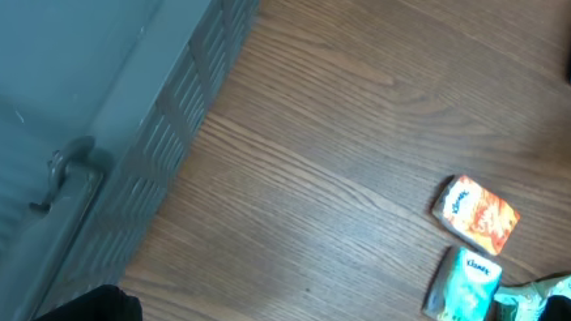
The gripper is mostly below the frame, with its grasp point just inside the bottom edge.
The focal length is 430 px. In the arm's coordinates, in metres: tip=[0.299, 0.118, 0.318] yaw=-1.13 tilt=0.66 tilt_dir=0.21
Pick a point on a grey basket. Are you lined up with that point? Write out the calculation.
Grey basket: at (82, 22)
Going straight down, the gripper lands at: (275, 256)
Gap right in the image ≈ -0.188 m
Gap up in the image ≈ 0.213 m
Image right, in the arm's axes = (cos(yaw), sin(yaw)) = (cos(-1.13), sin(-1.13)) = (0.427, -0.904)
Image up, in the arm's axes = (-sin(yaw), cos(yaw)) = (0.904, 0.427)
Move = gap right · image right + gap up · image up = -0.188 · (0.427, -0.904) + 0.213 · (0.904, 0.427) = (0.112, 0.261) m
Target = tip + move = (0.299, 0.118) + (0.112, 0.261) = (0.411, 0.379) m
Distance to move = √(0.112² + 0.261²) = 0.284 m
Lined up (within 0.02 m)? 0.284 ≥ 0.02, so no
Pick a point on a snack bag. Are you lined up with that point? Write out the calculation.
Snack bag: at (478, 215)
Going straight down, the gripper lands at: (275, 256)
Gap right in the image ≈ 0.197 m
Gap up in the image ≈ 0.042 m
Image right, in the arm's axes = (cos(yaw), sin(yaw)) = (cos(-1.13), sin(-1.13)) = (0.427, -0.904)
Image up, in the arm's axes = (-sin(yaw), cos(yaw)) = (0.904, 0.427)
Move = gap right · image right + gap up · image up = 0.197 · (0.427, -0.904) + 0.042 · (0.904, 0.427) = (0.122, -0.160) m
Target = tip + move = (0.299, 0.118) + (0.122, -0.160) = (0.421, -0.042) m
Distance to move = √(0.122² + (-0.160)²) = 0.201 m
Lined up (within 0.02 m)? 0.201 ≥ 0.02, so no
